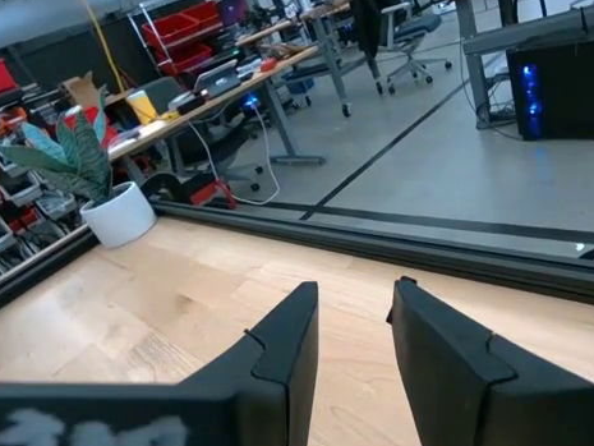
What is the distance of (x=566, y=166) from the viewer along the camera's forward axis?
1.840 metres

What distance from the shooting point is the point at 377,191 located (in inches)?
93.82

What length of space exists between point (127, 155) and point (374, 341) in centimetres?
227.1

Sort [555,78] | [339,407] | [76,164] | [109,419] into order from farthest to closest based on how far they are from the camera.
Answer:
1. [555,78]
2. [76,164]
3. [339,407]
4. [109,419]

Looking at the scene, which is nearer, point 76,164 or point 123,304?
point 123,304

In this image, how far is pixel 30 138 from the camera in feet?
2.123

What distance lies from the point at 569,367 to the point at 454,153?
236.4cm

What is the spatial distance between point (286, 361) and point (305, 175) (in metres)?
3.003

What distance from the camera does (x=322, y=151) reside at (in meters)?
3.324

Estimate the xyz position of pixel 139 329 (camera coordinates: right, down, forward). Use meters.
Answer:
(-0.166, 0.113, 0.442)

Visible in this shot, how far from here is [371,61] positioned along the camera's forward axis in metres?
3.776

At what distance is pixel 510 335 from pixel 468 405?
229 mm

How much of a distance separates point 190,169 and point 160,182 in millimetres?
2432

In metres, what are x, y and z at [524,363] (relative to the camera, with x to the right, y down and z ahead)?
(0.035, 0.022, 0.061)

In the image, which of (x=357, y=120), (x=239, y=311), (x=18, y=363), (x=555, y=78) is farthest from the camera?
(x=357, y=120)

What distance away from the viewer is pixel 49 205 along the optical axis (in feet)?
6.797

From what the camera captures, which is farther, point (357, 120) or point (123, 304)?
point (357, 120)

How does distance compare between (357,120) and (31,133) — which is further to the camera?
(357,120)

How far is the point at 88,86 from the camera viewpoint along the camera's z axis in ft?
14.818

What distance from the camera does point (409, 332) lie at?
8.8 cm

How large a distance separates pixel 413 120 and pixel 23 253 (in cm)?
263.9

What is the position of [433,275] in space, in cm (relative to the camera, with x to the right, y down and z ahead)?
(11.4, 4.4, 33.8)

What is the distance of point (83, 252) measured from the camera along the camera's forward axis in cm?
72.5
